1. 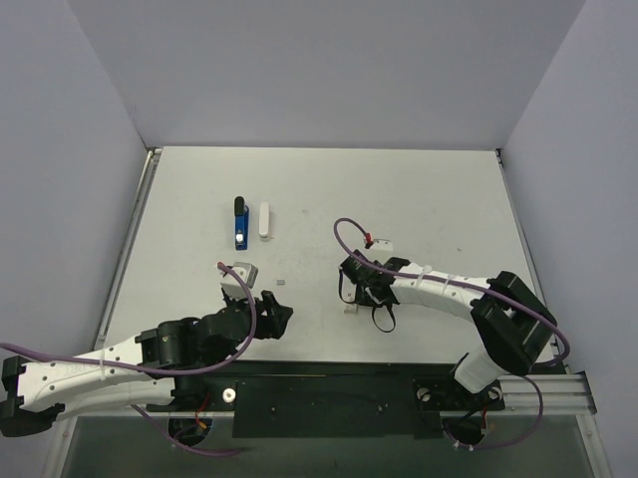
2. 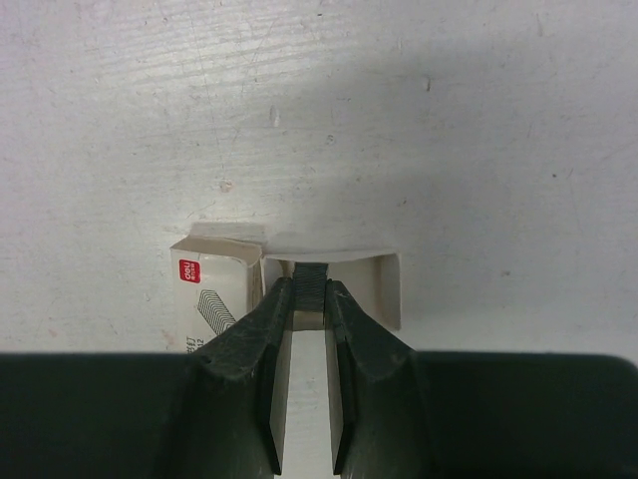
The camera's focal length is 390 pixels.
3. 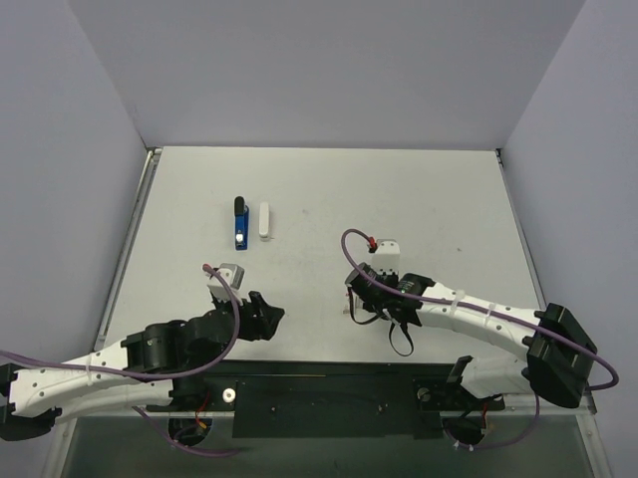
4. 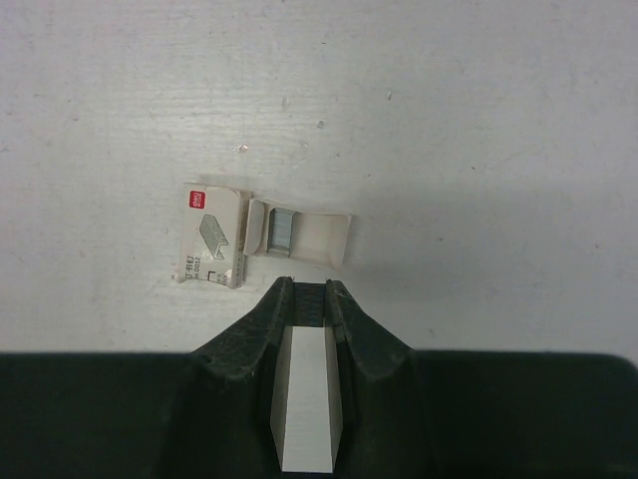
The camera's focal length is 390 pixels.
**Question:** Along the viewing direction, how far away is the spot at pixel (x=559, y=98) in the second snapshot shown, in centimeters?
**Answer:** 13.5 centimeters

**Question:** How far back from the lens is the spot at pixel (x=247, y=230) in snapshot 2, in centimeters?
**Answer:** 15.5 centimeters

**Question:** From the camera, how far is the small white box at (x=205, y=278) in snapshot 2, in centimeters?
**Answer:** 14.4 centimeters

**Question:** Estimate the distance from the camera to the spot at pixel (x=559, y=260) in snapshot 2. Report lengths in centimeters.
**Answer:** 15.6 centimeters

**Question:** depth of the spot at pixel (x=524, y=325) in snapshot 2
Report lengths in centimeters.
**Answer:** 16.7 centimeters

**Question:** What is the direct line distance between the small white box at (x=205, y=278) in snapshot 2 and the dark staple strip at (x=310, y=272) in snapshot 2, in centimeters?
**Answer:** 3.9 centimeters

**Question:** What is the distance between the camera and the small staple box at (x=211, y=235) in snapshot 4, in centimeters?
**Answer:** 19.7 centimeters

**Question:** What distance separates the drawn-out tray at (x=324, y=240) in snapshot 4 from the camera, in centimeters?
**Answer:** 20.9 centimeters

